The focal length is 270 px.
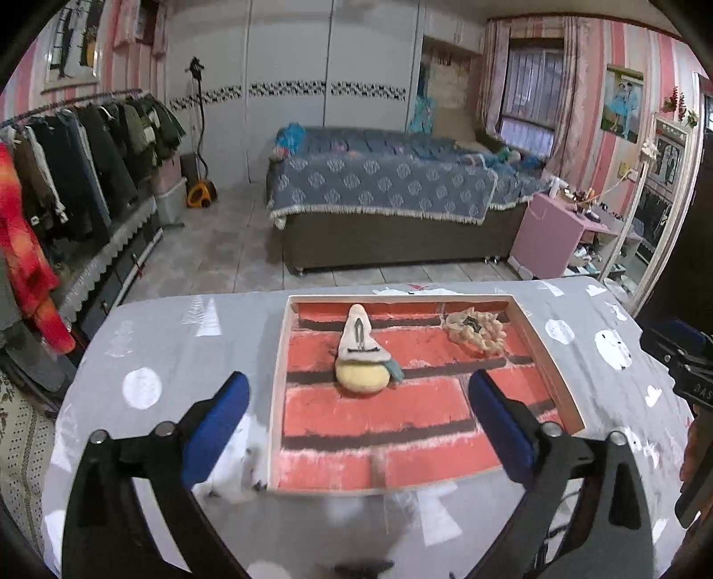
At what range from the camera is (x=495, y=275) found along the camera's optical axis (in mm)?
1856

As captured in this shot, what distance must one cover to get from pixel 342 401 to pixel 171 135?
2.383 m

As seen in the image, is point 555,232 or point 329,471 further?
point 555,232

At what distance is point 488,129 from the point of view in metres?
2.651

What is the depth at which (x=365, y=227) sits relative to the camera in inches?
59.78

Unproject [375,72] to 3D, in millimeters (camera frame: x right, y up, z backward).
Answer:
(223, 2558, -2441)

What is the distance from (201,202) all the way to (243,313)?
2.754 metres

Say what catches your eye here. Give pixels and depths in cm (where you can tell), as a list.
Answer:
- pink nightstand [553,236]: 146.3 cm
- beige ruffled scrunchie [476,332]: 33.0 cm
- shallow white-rimmed tray [277,370]: 25.9 cm
- bed [379,201]: 142.0 cm
- clothes rack [67,178]
- cream felt hair clip [362,348]: 28.9 cm

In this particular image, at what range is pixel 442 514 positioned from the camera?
0.178 metres

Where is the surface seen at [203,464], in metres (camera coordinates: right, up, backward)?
(-0.048, -0.054, -0.064)

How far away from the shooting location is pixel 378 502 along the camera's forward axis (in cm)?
19.0

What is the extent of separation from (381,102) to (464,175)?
2.069 metres

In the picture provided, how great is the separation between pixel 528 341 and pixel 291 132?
2655 millimetres

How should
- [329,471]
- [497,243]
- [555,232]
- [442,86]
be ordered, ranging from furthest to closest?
1. [442,86]
2. [497,243]
3. [555,232]
4. [329,471]

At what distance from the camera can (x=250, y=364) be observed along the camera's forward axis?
29.2cm

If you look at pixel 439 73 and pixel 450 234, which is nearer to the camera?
pixel 450 234

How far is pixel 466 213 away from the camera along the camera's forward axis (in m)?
1.575

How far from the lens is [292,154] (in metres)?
1.924
